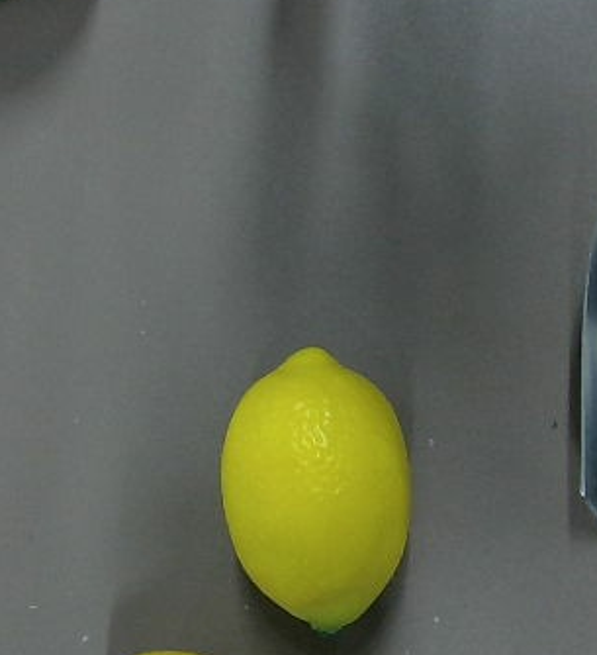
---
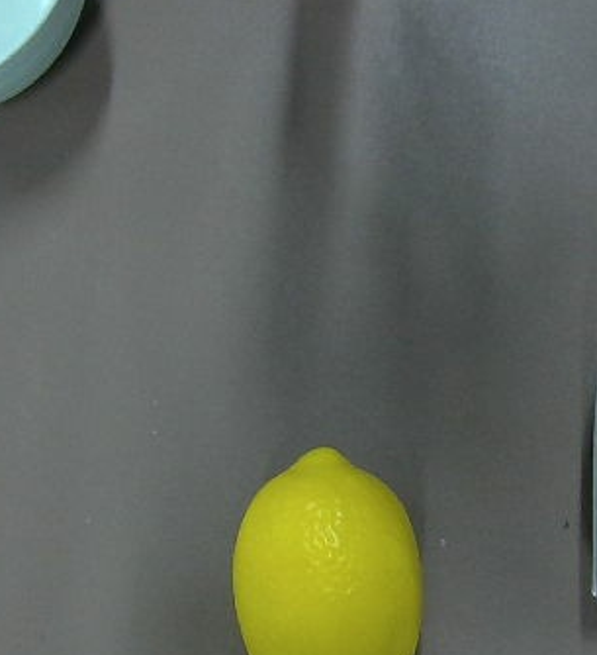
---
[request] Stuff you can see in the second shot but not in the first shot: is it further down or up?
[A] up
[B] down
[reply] A
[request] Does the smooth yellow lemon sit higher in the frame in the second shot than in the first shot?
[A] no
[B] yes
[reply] A
